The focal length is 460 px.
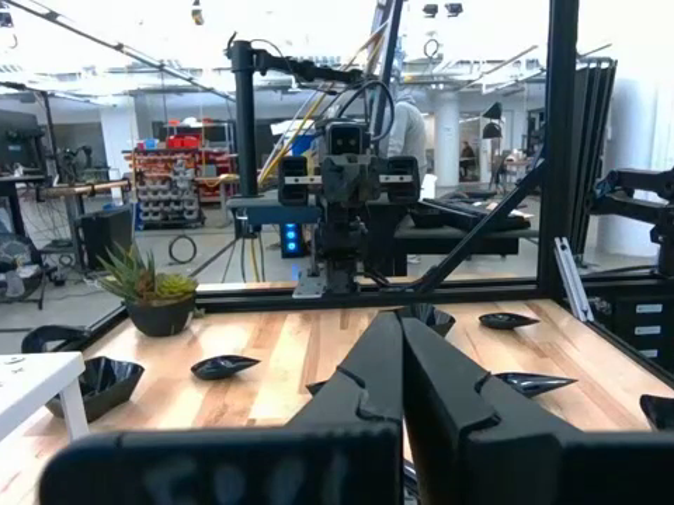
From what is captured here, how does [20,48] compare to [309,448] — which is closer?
[309,448]

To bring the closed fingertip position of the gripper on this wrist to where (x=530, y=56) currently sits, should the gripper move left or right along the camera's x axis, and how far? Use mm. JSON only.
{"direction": "right", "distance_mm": 1510}

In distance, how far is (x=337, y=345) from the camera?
52.0cm

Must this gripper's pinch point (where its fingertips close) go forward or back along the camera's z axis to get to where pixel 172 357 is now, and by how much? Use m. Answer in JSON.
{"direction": "forward", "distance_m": 0.419}

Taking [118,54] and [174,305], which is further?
[118,54]

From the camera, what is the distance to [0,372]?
0.817 feet

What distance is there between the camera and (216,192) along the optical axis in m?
4.414

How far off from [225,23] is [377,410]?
4.301 metres

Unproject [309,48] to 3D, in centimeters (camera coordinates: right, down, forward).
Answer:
(-22.8, -172.2, 385.3)

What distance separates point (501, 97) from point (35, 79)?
3.943 metres

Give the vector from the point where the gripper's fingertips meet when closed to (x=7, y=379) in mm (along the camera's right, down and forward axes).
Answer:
(-186, 45, 133)

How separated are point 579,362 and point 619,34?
4.046 metres

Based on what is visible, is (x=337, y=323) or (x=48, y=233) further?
(x=48, y=233)

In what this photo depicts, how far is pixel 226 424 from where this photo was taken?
399 millimetres

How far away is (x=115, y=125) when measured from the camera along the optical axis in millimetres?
4176

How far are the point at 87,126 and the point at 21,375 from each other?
4577 millimetres

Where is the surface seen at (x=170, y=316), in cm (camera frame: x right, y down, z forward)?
(-21.8, 8.4, 60.8)

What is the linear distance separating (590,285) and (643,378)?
13.81 inches

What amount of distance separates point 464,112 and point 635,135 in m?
1.394

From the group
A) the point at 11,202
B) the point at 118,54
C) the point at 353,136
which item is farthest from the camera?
the point at 118,54

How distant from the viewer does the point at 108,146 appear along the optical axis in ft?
13.782

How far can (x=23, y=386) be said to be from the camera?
236mm

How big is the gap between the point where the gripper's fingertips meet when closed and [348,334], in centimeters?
44.3

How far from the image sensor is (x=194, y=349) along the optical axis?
0.538 metres

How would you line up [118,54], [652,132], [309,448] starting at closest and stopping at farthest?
[309,448]
[652,132]
[118,54]

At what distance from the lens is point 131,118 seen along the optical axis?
417.2 centimetres

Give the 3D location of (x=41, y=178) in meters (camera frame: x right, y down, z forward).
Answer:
(-2.038, -0.509, 3.240)
